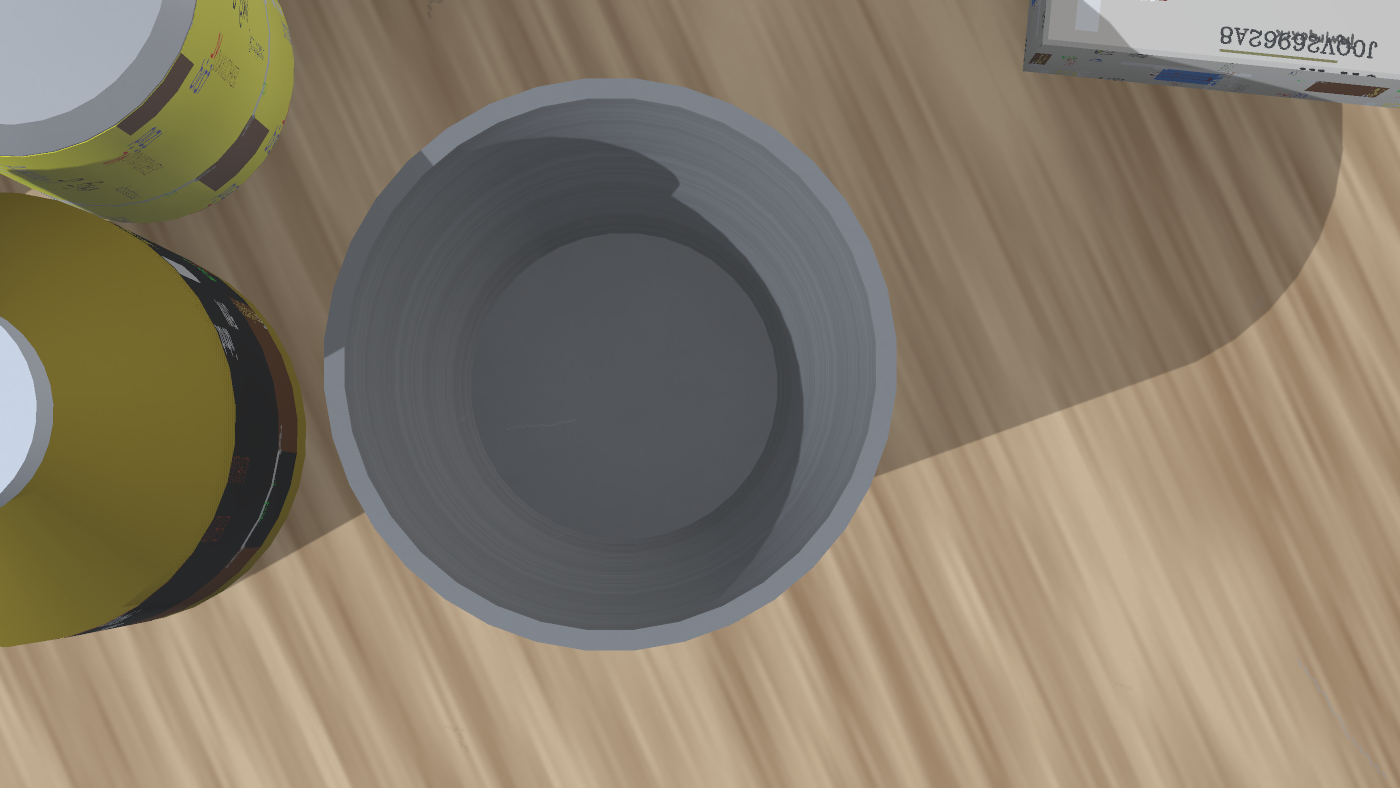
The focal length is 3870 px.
The cup at (610, 364) has a depth from the camera of 66.7 cm.
The distance separating pixel (595, 282) and the cup at (610, 364) is roughly 1.4 cm.
From the lens, pixel (708, 463) is about 66.6 cm away.
From the lens, pixel (134, 735) is about 66.9 cm away.
Measured point to point, pixel (134, 735) and pixel (681, 495) are 10.3 cm apart.
From where the picture was taken, pixel (919, 146) is about 67.2 cm away.
